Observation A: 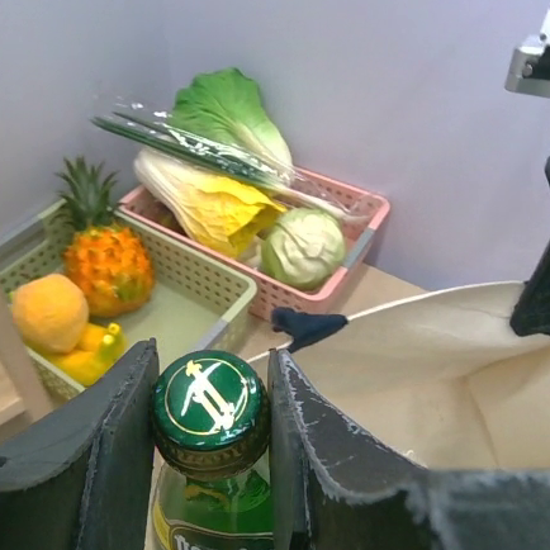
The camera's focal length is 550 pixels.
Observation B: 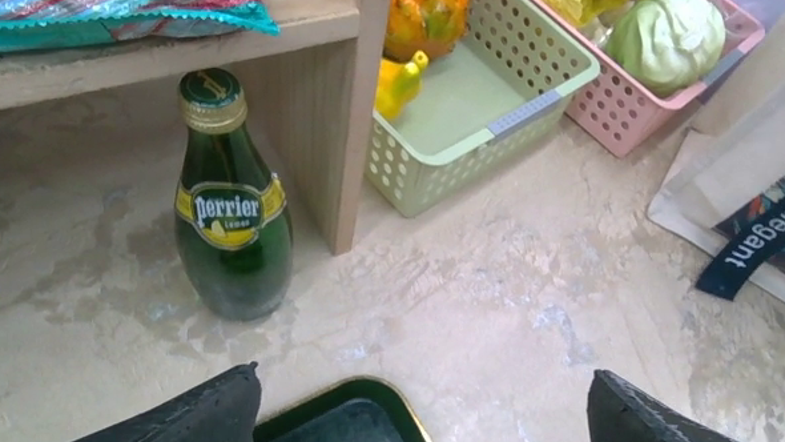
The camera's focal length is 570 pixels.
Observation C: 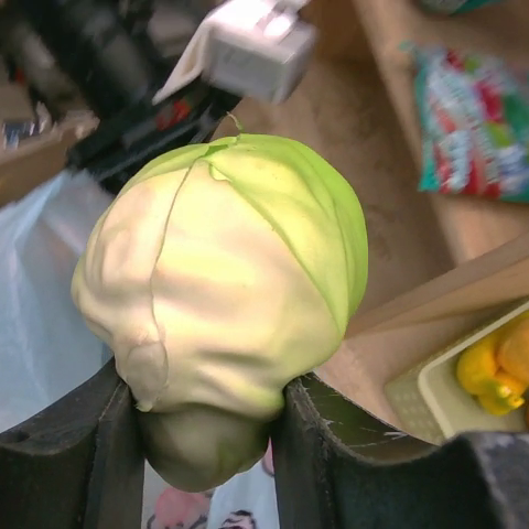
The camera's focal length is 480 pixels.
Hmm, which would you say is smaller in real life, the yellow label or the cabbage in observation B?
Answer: yellow label
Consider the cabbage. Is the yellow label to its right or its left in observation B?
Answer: left
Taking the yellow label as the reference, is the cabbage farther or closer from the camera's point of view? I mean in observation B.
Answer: farther
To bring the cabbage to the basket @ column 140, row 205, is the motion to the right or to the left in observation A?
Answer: left
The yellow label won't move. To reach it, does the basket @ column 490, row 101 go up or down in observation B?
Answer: down
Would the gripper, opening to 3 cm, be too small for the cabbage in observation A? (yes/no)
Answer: yes
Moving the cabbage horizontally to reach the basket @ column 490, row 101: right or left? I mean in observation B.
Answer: left
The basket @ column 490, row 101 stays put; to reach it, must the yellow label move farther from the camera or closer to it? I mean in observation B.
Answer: farther
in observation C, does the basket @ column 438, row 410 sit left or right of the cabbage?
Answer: right
